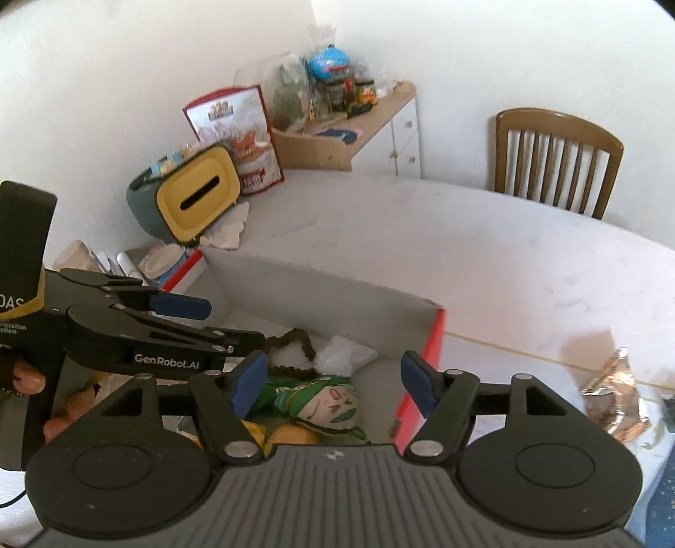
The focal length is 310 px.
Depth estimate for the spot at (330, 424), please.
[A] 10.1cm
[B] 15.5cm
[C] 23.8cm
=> C
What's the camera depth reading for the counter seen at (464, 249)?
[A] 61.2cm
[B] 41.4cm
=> B
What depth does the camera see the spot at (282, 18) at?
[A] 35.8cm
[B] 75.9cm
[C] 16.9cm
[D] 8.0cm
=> B
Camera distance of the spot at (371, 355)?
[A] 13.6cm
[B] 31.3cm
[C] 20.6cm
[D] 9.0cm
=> B
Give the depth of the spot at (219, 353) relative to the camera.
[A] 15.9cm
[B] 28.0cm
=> A
